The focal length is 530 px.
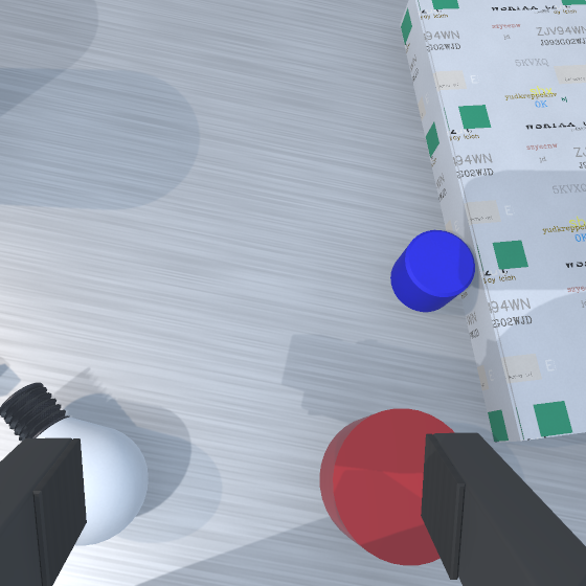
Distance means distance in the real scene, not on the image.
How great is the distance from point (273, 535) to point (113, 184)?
159mm

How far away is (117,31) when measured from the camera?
258 mm

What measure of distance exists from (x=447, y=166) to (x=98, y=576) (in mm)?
211

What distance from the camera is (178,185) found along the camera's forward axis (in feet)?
0.777

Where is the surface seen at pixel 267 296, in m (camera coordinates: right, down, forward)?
(-0.011, 0.002, 0.225)

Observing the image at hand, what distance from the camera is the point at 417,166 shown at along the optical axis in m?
0.250

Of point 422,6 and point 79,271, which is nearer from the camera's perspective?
point 79,271

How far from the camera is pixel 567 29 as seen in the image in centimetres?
25.3

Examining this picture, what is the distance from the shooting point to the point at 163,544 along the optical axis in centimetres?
19.4

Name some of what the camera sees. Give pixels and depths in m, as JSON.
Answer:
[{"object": "bulb", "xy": [102, 459], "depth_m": 0.168}, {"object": "cylinder", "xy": [381, 483], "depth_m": 0.175}]

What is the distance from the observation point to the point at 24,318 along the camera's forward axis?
8.41 inches

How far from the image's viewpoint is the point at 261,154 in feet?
0.804

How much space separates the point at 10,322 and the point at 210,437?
92mm

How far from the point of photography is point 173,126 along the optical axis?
0.246 metres

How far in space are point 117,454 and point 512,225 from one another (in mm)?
173

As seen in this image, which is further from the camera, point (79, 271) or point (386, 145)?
point (386, 145)

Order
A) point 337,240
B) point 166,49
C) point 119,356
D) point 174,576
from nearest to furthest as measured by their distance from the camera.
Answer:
point 174,576, point 119,356, point 337,240, point 166,49

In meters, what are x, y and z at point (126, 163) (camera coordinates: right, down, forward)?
(-0.074, -0.058, 0.238)
